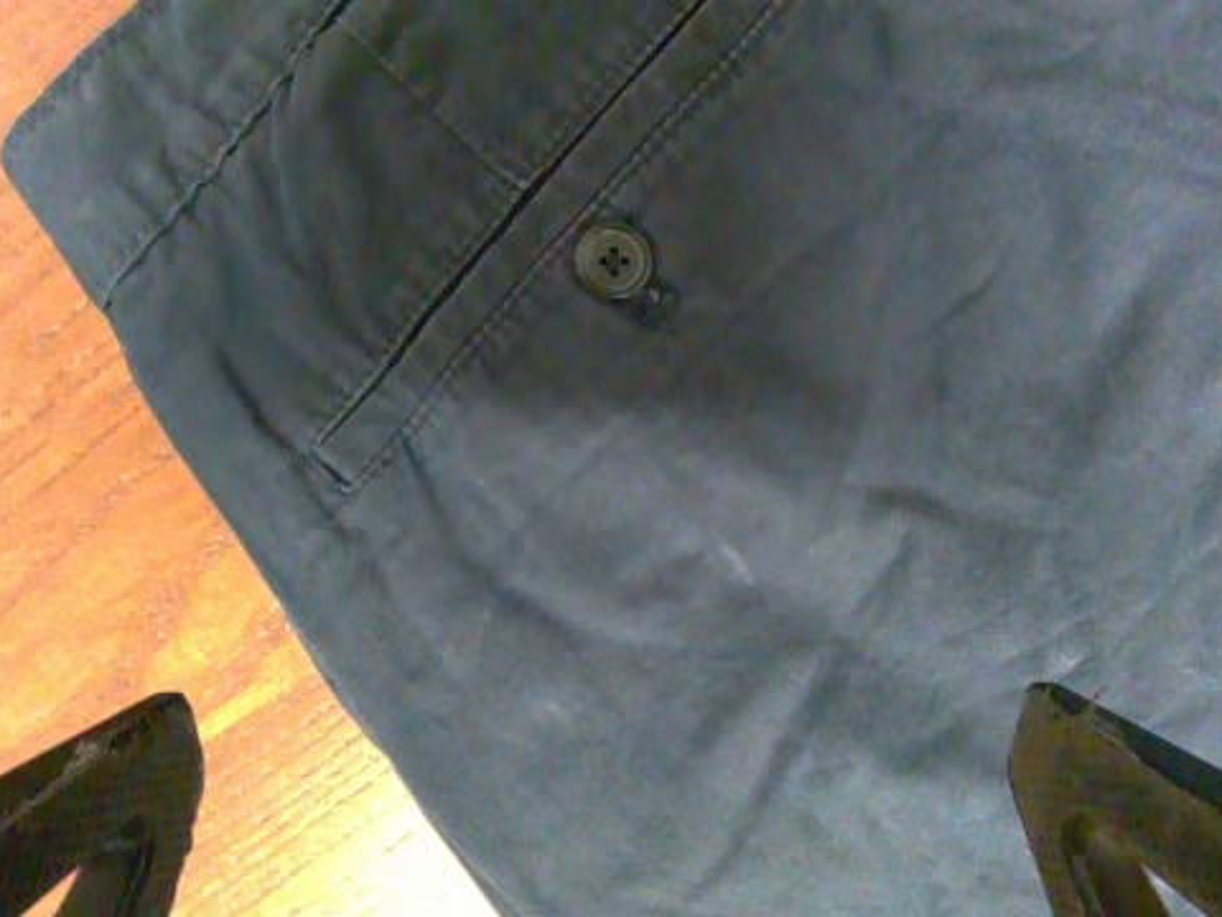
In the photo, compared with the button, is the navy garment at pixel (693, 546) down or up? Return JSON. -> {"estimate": "down"}
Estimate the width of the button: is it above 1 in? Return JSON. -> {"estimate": false}
